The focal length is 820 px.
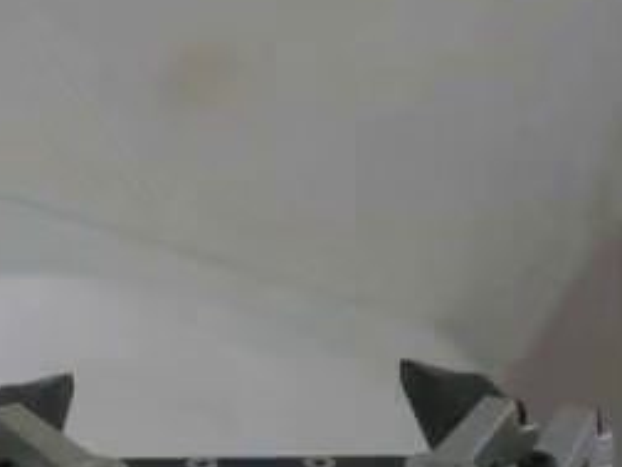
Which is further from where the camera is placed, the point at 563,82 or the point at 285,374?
the point at 563,82

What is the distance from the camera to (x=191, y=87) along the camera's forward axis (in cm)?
64.2

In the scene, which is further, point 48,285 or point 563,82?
point 563,82

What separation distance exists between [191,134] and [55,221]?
129 millimetres

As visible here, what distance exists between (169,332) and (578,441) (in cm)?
32.0

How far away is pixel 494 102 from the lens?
71.1 cm

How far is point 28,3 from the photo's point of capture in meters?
0.596

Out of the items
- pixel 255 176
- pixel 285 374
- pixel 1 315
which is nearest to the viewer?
pixel 1 315

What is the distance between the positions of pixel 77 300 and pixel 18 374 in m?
0.074

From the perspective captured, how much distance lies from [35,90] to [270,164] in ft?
0.652

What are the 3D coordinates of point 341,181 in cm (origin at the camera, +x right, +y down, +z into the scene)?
(2.4, -4.4, 69.5)

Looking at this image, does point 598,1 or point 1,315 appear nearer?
point 1,315

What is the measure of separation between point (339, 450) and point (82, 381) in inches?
5.38

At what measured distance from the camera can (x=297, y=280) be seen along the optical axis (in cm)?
70.2

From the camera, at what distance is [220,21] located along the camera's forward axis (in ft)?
2.084

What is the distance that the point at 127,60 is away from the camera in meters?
0.624

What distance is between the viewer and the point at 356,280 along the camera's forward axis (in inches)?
28.35

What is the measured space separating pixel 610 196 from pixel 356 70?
0.868 feet

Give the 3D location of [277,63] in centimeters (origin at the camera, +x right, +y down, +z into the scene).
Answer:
(-2.8, -13.8, 65.5)

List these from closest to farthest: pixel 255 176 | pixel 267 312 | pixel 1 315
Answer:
pixel 1 315 → pixel 267 312 → pixel 255 176

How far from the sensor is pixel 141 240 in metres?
0.654

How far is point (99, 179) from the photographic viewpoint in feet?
2.101

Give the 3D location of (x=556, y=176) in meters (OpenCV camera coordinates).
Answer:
(0.212, -0.051, 0.744)
